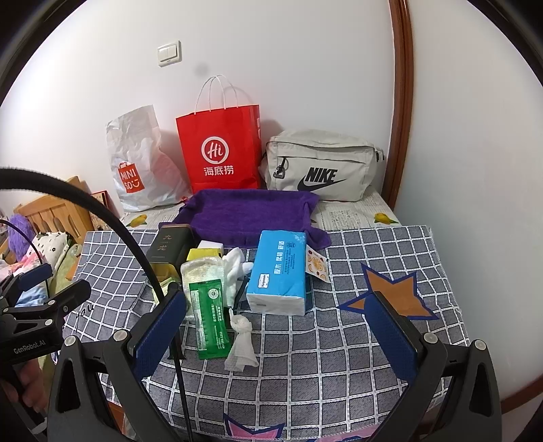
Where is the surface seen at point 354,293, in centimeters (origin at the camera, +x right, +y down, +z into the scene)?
(14.3, 11.2, 35.0)

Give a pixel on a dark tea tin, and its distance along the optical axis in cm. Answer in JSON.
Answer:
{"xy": [169, 246], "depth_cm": 37.6}

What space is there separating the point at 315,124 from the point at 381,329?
700mm

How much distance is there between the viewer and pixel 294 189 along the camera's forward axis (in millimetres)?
592

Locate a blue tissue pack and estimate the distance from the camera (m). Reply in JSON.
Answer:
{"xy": [279, 270], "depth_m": 0.328}

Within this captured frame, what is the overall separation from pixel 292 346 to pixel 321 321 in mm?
63

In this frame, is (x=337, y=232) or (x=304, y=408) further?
(x=337, y=232)

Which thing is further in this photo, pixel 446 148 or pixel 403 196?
pixel 403 196

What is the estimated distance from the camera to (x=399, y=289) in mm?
341

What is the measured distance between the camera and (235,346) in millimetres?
271

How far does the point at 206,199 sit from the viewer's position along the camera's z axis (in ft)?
2.017

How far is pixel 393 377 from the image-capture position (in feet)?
0.690

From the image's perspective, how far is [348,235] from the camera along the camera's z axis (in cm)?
46.1

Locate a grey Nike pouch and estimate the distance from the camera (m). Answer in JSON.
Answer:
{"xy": [322, 165], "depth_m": 0.564}

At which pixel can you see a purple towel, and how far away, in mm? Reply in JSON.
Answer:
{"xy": [251, 214], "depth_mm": 558}

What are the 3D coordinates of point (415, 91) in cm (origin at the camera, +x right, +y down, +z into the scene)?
(47.4, -47.3, 47.2)

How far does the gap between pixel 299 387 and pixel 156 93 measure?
89.7cm

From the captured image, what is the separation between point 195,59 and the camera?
0.482 m

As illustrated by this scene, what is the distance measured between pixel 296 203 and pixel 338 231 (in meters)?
0.160

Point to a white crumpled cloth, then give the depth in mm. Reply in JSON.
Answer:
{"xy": [241, 336], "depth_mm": 278}

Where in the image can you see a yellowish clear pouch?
[201, 272]

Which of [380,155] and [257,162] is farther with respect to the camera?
[380,155]

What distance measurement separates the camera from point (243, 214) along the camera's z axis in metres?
0.560
